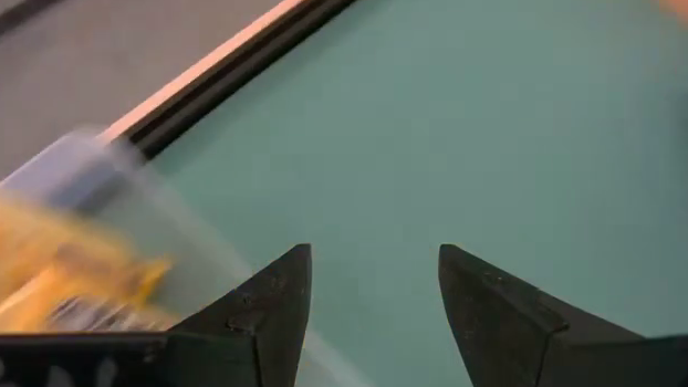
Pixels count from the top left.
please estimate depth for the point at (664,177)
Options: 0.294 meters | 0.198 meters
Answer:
0.294 meters
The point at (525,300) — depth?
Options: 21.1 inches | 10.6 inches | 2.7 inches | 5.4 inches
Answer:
2.7 inches
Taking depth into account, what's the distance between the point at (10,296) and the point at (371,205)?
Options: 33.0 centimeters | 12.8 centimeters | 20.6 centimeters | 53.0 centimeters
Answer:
20.6 centimeters
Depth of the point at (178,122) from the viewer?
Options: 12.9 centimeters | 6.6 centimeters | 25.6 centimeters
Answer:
25.6 centimeters
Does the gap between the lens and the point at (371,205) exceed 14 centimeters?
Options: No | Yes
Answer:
Yes
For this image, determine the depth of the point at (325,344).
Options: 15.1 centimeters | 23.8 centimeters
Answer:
23.8 centimeters
